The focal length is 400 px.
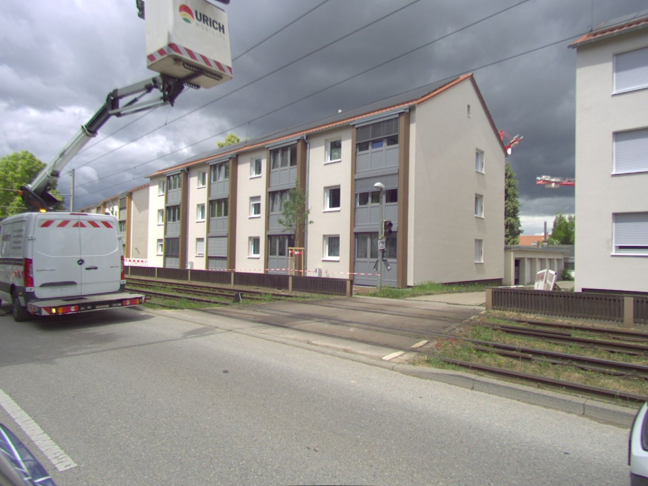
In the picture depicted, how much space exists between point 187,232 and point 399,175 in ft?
67.7

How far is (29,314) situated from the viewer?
867cm

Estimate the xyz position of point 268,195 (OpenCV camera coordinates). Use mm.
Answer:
(-3457, -2900, 25201)

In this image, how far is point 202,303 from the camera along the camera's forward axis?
1284cm

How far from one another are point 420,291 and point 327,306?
19.5 ft

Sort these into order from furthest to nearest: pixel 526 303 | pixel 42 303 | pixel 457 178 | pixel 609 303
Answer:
1. pixel 457 178
2. pixel 526 303
3. pixel 609 303
4. pixel 42 303

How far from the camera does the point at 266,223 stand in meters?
25.2

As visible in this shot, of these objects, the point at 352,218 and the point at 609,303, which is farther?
the point at 352,218

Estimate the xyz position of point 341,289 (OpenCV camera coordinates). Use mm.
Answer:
(595, 1584, 14120)

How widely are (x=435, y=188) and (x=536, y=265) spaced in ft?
58.6

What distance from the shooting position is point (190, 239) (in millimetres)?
32834

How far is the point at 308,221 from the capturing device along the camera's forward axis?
23.3 m

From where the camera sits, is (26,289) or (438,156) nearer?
(26,289)

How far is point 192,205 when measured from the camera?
3270 centimetres

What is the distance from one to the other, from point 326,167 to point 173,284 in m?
10.0

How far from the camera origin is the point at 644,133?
12.9 meters

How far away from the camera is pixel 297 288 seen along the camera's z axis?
15579 millimetres

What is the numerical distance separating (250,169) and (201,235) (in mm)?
7364

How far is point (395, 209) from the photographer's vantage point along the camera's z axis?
1878cm

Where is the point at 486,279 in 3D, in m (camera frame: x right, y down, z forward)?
(9.89, 2.14, 24.45)

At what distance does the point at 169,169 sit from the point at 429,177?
26.1 metres

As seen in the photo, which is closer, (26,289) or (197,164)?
(26,289)

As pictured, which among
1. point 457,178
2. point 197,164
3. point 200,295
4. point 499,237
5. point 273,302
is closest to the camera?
point 273,302
